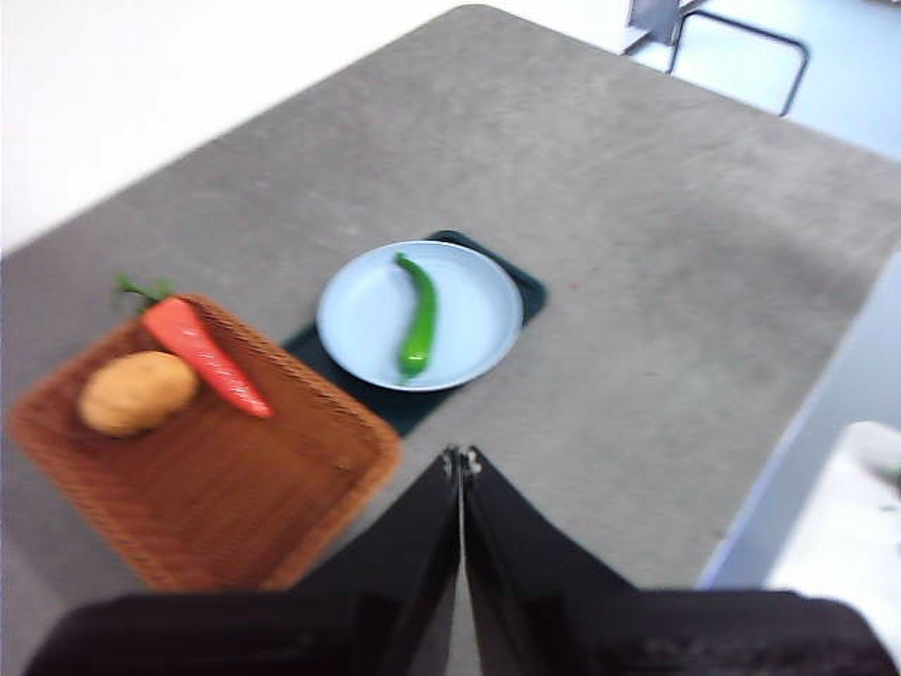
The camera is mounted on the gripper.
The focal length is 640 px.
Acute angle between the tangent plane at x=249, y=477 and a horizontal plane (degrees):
1°
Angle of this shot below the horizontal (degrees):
51°
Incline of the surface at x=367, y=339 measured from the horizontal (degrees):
1°
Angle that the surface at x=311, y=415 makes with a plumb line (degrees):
31°
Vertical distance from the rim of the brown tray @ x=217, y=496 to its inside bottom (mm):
50 mm
